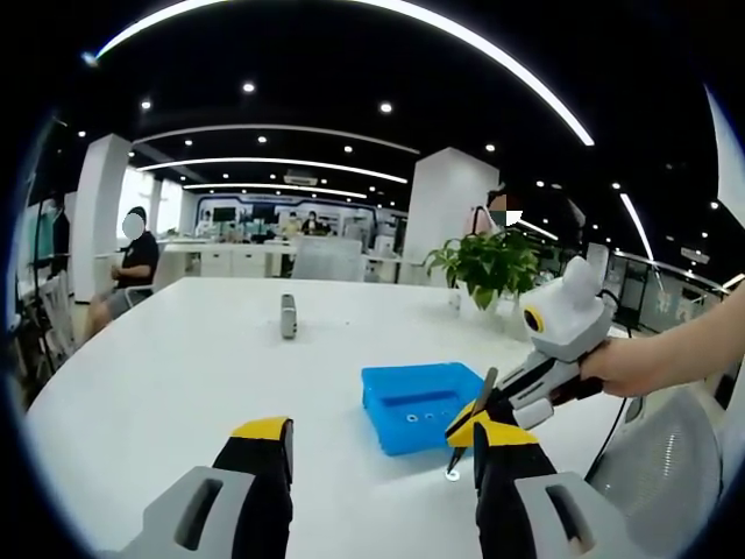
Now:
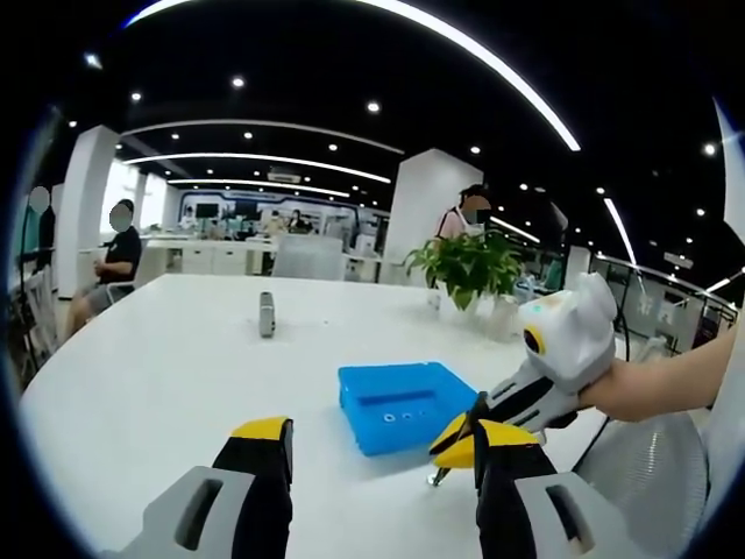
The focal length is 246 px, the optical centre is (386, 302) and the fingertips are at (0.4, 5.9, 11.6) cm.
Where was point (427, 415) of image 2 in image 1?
[449, 415]
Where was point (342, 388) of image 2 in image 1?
[365, 389]
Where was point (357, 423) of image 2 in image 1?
[380, 423]
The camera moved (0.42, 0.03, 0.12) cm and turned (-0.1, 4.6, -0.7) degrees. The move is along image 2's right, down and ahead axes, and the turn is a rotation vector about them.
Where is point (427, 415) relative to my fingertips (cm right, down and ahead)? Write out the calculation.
Same point in image 1: (449, 415)
Lens distortion: small
With the camera's turn undone = (449, 415) rotated by (0.1, -4.6, 0.7) degrees = (427, 413)
Disparity in y = 413 - 415 = -2 px, too small to triangulate
Estimated depth: about 32.4 cm
Right of the camera: about 6.0 cm
Down from the camera: about 16.1 cm
From the fingertips = (right, down, depth) - fingertips = (6.0, 16.1, 32.4) - (0.4, 5.9, 11.6) = (5.6, 10.2, 20.8) cm
Between the fingers? no
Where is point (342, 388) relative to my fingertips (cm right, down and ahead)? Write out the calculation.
Same point in image 1: (365, 389)
Lens distortion: small
With the camera's turn undone = (365, 389) rotated by (0.1, -4.6, 0.7) degrees = (344, 389)
Disparity in x = 344 - 342 = 2 px, too small to triangulate
Estimated depth: about 28.6 cm
Right of the camera: about -5.3 cm
Down from the camera: about 10.5 cm
From the fingertips = (right, down, depth) - fingertips = (-5.3, 10.5, 28.6) - (0.4, 5.9, 11.6) = (-5.7, 4.6, 17.0) cm
Between the fingers? no
